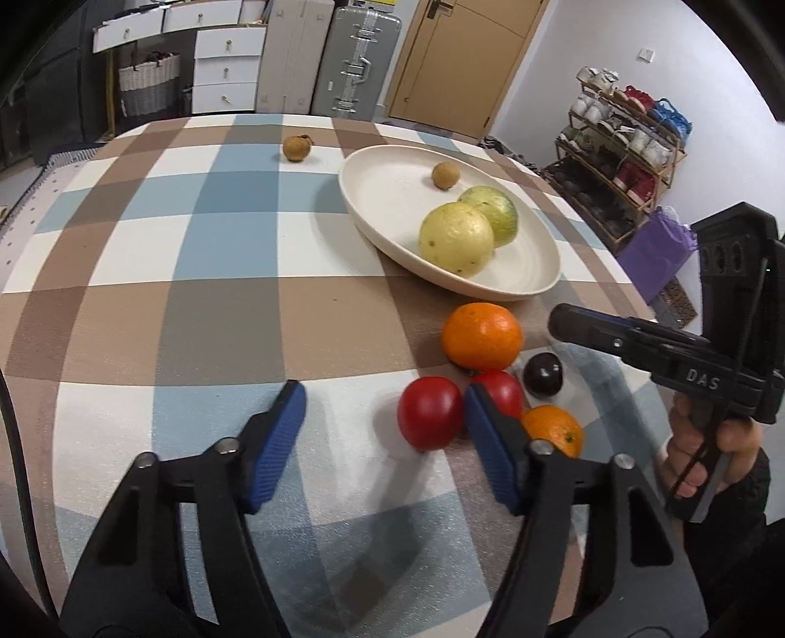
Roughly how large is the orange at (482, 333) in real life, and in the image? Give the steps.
Real span ≈ 3.3 cm
Edges: (482, 302), (482, 370)
Apparent span = 370 − 302 = 68 px
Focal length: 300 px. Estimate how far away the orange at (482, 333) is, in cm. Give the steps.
Depth = focal length × real span / apparent span = 300 × 3.3 / 68 = 14.6 cm
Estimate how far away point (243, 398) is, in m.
0.12
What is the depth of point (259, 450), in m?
0.07
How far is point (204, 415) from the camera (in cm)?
10.8
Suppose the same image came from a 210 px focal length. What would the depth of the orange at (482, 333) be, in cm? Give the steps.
Depth = focal length × real span / apparent span = 210 × 3.3 / 68 = 10.2 cm
